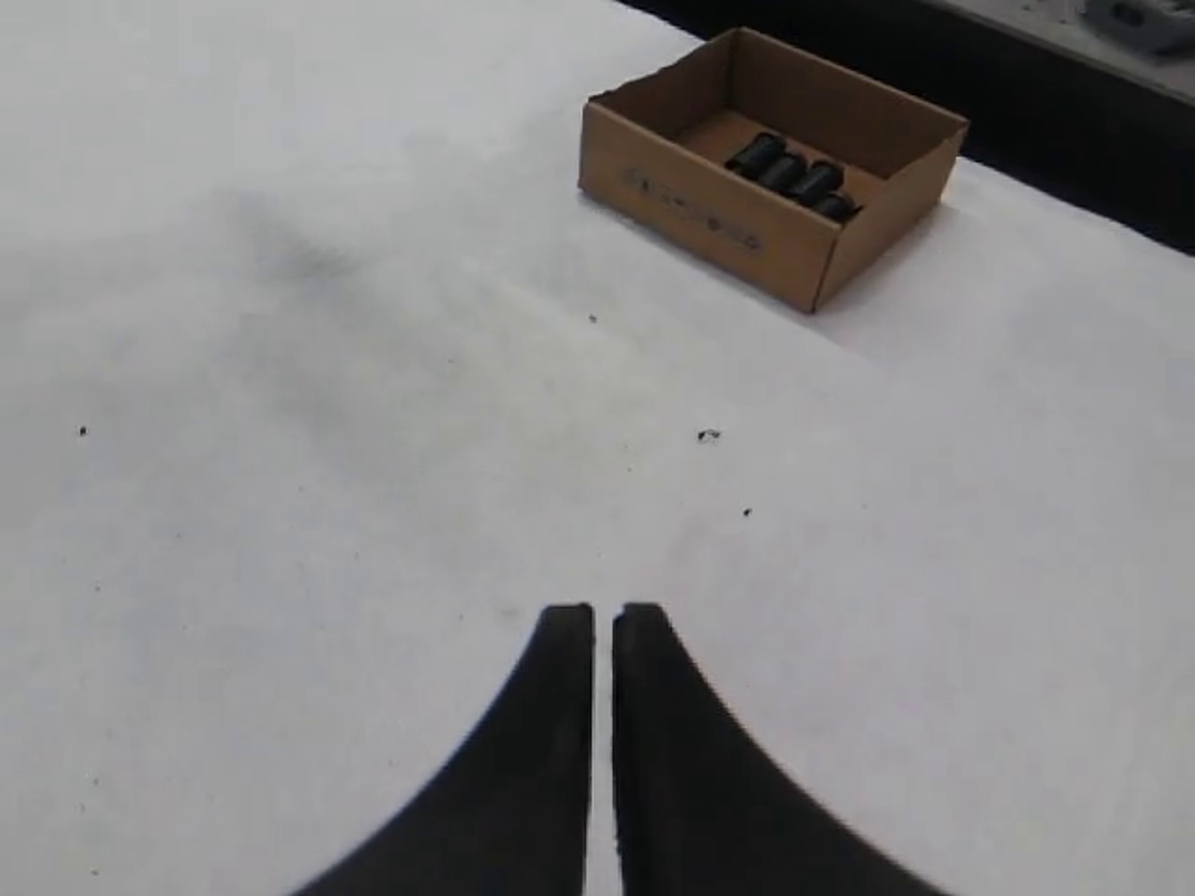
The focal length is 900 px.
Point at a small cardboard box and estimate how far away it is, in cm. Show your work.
Position in the image: (695, 202)
Edge pixels: (595, 95), (914, 227)
Span in the image = √((914 - 595)² + (227 - 95)²) = 345 px
Physical span ≈ 18.9 cm
Depth = focal length × physical span / span in the image = 900 × 18.9 / 345 = 49.3 cm
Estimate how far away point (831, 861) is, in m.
0.063
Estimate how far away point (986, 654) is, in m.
0.325
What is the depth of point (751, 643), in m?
0.320
